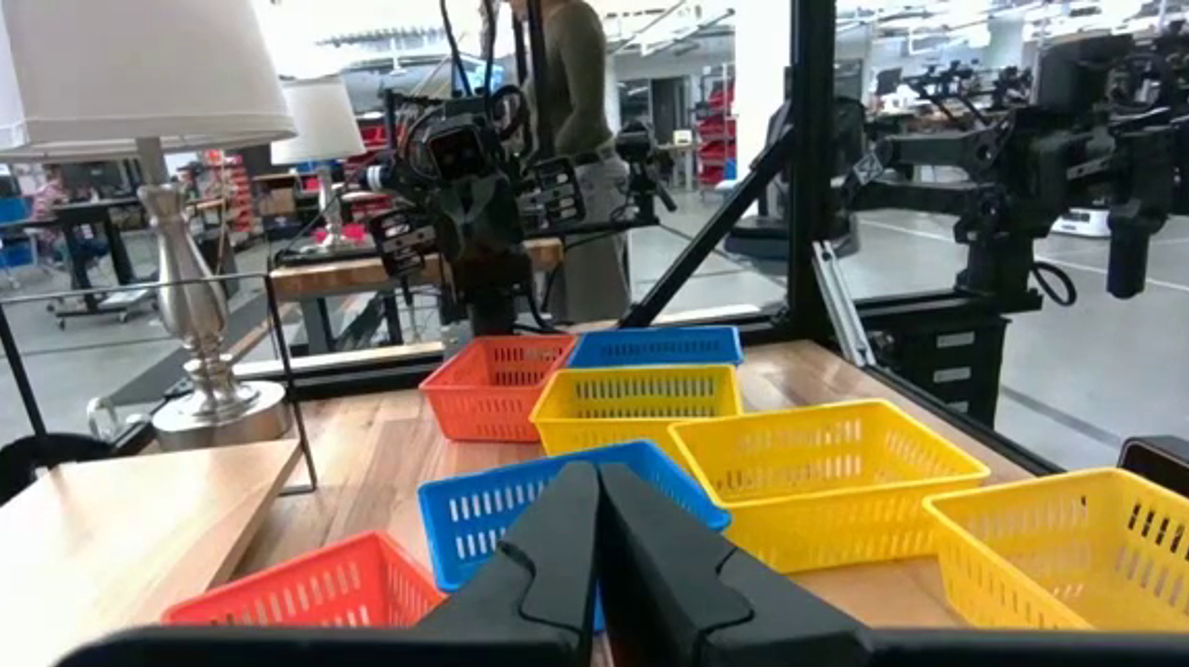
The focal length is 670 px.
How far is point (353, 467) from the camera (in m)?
0.594
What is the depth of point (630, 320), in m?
0.777
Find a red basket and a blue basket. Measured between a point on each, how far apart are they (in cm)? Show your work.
Red basket: pixel (349, 587), depth ≈ 33.9 cm
Blue basket: pixel (699, 344), depth ≈ 68.5 cm
Offset across the image ≈ 29.2 cm
Depth offset = 68.5 − 33.9 = 34.6 cm
Distance = √(offset across the image² + depth offset²) = √(29.2² + 34.6²) = 45.3 cm
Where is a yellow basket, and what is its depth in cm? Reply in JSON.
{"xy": [819, 473], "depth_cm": 49.0}
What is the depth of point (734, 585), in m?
0.065
